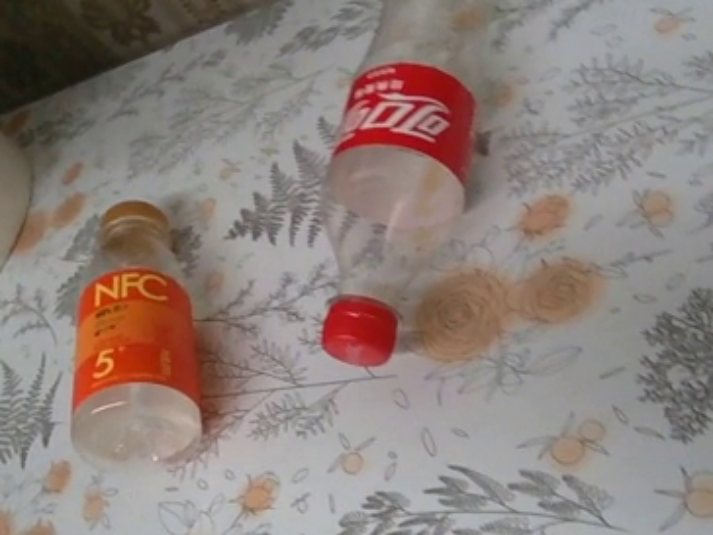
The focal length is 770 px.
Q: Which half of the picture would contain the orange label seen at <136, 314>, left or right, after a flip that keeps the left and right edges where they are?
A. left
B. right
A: A
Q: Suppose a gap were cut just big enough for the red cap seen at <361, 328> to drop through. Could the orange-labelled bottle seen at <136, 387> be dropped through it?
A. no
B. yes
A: A
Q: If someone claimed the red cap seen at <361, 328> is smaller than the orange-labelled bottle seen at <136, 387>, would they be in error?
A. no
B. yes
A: A
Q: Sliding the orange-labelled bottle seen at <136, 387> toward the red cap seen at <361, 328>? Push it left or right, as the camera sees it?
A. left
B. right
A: B
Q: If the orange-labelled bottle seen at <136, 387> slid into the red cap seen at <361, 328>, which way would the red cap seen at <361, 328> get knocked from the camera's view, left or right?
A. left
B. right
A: B
